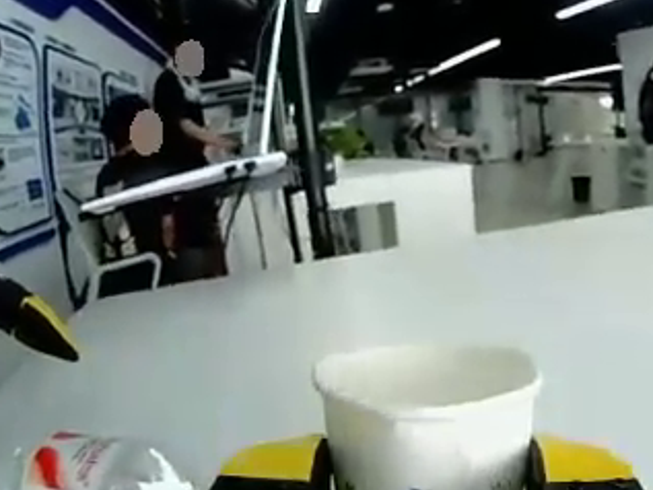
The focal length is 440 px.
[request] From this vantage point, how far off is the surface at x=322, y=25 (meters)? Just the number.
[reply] 4.86
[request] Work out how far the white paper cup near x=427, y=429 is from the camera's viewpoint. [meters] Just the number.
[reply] 0.08
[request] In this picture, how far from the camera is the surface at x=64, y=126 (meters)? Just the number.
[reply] 2.53
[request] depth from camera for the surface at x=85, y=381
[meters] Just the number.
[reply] 0.33
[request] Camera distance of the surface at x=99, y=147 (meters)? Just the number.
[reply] 3.13
